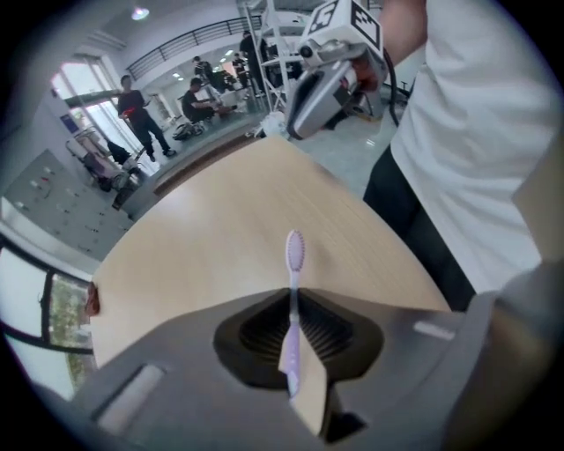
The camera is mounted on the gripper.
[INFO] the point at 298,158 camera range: 28 centimetres
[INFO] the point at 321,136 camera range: 186 centimetres
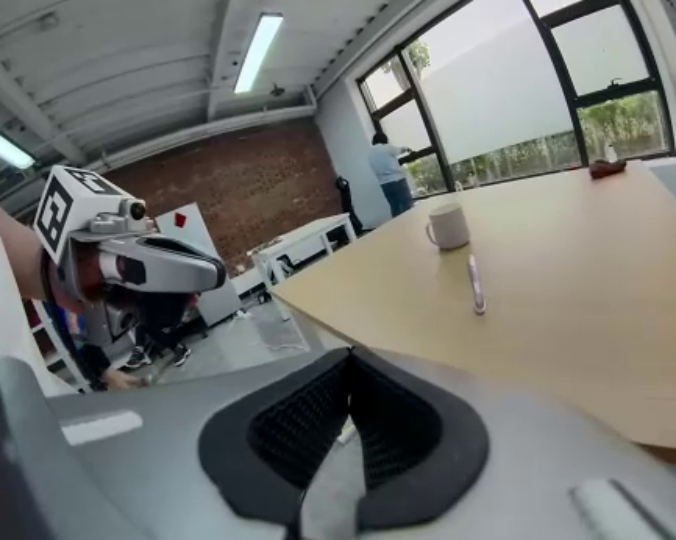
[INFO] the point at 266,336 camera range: 211 centimetres
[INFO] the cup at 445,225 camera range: 48 centimetres
